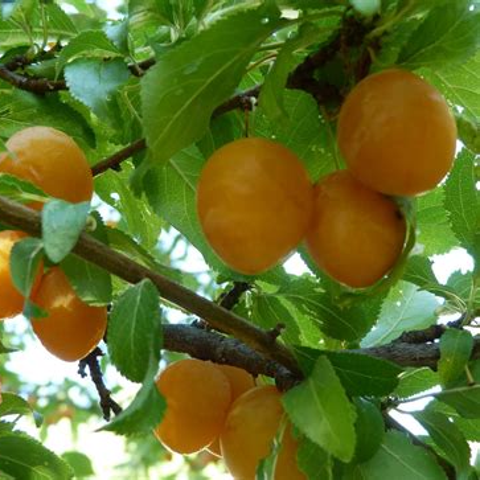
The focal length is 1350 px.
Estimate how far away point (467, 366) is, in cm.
44.5
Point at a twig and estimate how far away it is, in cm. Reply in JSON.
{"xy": [82, 246], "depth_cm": 37.6}
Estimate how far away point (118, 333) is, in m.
0.391
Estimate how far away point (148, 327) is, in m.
0.383
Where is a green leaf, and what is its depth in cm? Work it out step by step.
Location: (199, 80)
Edges: (147, 143), (274, 5)
Span in the image = sqrt((274 - 147)^2 + (143 - 5)^2) = 188 px
Real span: about 5.3 cm
Depth = focal length * real span / span in the image = 1350 * 5.3 / 188 = 38.1 cm
